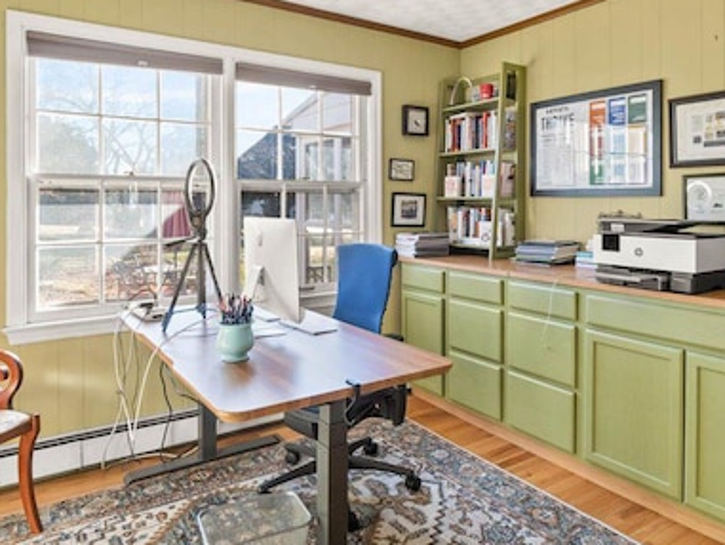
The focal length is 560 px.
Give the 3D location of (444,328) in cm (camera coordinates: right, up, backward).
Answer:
(53, -36, -359)

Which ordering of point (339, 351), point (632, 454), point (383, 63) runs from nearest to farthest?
point (339, 351), point (632, 454), point (383, 63)

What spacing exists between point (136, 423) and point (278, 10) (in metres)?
2.54

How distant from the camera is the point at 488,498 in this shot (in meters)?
2.57

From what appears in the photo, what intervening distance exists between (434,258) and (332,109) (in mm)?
1241

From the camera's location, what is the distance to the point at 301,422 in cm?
229

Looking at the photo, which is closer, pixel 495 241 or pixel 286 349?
pixel 286 349

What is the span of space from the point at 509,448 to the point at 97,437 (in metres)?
2.19

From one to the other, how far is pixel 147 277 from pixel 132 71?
113cm

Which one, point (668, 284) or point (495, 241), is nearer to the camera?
point (668, 284)

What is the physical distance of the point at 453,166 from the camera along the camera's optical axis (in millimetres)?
4138

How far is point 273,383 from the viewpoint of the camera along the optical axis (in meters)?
1.73

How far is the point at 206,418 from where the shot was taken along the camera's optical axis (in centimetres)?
291

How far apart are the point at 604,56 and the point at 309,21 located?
5.99ft

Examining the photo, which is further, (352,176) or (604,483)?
(352,176)

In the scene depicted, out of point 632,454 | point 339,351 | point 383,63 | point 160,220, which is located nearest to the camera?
point 339,351

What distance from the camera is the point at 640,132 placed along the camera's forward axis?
3.02 meters

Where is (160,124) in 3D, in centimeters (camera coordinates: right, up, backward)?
(-113, 83, -313)

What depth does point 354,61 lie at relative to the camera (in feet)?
12.2

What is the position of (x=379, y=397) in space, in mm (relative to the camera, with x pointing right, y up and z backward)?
(76, -522, -2360)

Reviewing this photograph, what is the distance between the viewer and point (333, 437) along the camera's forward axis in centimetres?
178

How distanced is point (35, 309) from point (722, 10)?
12.2 ft

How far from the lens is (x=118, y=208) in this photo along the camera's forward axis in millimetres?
3060
